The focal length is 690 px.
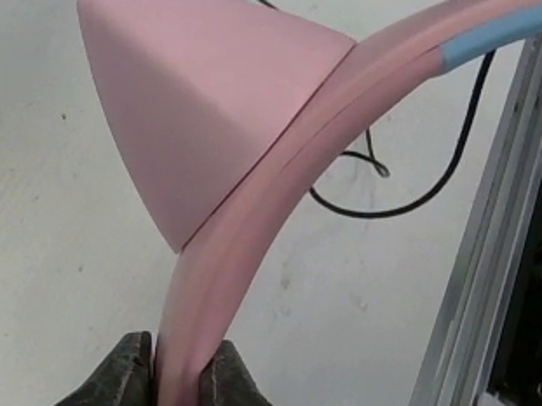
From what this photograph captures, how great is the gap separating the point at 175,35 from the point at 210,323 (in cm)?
5.1

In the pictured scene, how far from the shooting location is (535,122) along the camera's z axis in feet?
1.85

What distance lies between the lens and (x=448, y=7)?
0.394 feet

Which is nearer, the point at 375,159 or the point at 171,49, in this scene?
the point at 171,49

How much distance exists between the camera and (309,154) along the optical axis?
0.383ft

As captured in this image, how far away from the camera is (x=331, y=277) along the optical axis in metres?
0.41

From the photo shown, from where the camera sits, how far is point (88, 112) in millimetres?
359

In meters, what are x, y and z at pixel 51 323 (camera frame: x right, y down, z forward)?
(-0.104, 0.057, 0.314)

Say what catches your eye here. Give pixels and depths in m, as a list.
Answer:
- metal rail (497,253): 0.488 m
- headband (253,185): 0.116 m

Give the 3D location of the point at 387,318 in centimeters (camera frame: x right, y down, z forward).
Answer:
(7.1, 7.1, 42.3)

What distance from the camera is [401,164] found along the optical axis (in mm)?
469

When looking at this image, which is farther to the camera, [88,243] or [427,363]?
[427,363]

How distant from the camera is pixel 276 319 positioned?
380mm

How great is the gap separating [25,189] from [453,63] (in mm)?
257

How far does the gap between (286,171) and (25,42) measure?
281 millimetres

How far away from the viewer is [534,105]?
1.876 ft

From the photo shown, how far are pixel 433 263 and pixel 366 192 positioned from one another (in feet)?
0.22

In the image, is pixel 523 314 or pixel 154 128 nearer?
pixel 154 128
